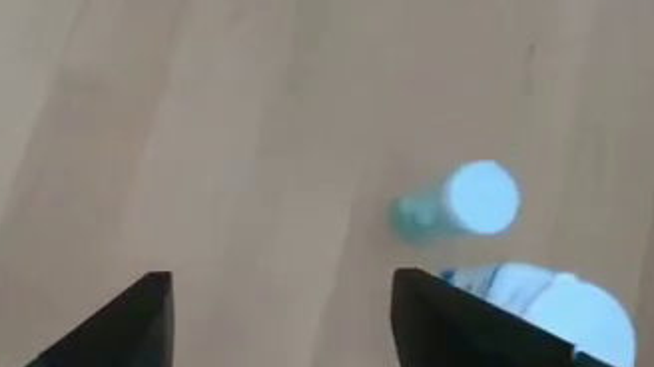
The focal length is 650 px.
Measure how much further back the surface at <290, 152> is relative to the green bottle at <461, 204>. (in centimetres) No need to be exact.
5

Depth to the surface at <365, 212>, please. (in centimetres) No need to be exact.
29

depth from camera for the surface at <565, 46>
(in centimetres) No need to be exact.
34

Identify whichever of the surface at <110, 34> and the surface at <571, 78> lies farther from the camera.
surface at <571, 78>

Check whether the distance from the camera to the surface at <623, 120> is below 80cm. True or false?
True.

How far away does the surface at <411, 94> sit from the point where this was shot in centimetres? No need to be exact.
31

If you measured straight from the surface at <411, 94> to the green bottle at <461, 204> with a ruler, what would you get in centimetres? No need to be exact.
9

